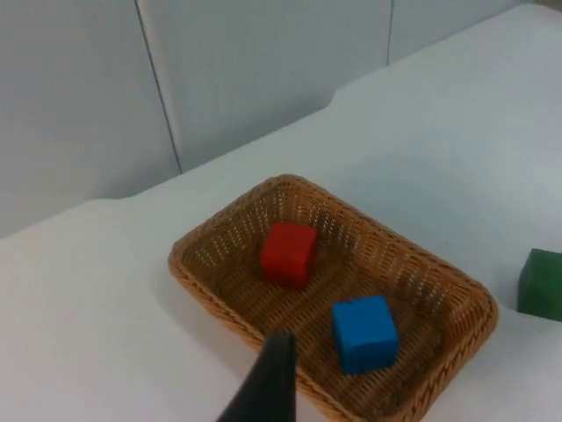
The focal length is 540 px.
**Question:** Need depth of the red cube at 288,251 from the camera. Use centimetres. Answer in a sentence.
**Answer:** The image puts the red cube at 288,251 at a depth of 55.7cm.

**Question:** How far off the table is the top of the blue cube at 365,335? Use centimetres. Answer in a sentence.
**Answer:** The top of the blue cube at 365,335 is 6.2cm above the table.

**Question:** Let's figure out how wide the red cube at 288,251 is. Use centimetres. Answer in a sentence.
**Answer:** A gripper closing on the red cube at 288,251 needs an opening of about 5.2cm.

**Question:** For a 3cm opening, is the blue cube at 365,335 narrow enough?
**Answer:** no

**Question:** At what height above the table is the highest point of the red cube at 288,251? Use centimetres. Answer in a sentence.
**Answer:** Measured up from the table, the highest point of the red cube at 288,251 is at 6.5cm.

